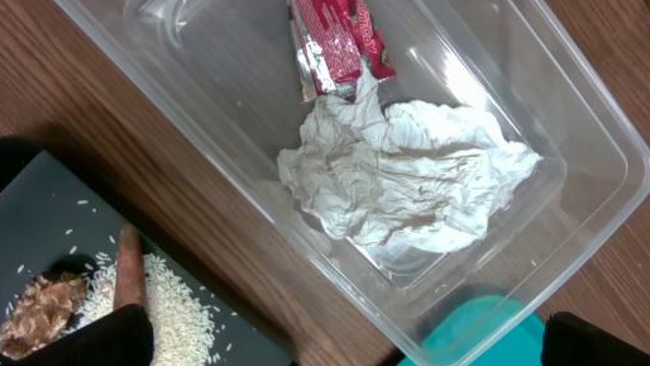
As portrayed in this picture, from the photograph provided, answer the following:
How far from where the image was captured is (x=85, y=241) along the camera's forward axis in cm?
31.3

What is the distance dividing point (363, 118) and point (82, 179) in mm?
199

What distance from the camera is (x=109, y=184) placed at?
0.312m

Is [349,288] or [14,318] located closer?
[349,288]

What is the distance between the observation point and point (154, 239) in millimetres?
320

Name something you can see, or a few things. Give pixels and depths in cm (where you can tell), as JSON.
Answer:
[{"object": "black tray", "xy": [19, 207], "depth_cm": 30.7}, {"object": "crumpled napkin", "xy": [405, 188], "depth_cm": 28.9}, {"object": "orange stick", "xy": [130, 269], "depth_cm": 30.1}, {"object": "clear tub", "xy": [601, 143]}]

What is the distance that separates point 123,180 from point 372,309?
0.680 ft

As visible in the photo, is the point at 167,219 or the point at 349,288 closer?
the point at 349,288

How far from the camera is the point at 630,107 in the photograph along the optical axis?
33.2 centimetres

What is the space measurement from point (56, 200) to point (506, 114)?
346 millimetres

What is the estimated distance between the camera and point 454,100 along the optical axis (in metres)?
0.317

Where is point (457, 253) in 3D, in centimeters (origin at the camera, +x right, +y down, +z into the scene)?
(10.8, 5.8, 32.8)

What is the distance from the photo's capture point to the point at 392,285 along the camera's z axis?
33.1 cm

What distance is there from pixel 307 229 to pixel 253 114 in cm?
9.4

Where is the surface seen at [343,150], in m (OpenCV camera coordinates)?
(0.013, -0.023, 0.291)

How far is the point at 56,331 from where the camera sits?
1.000 feet

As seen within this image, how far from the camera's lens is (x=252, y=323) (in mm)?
326

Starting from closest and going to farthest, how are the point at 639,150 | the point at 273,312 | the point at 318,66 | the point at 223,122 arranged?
the point at 639,150 < the point at 318,66 < the point at 223,122 < the point at 273,312
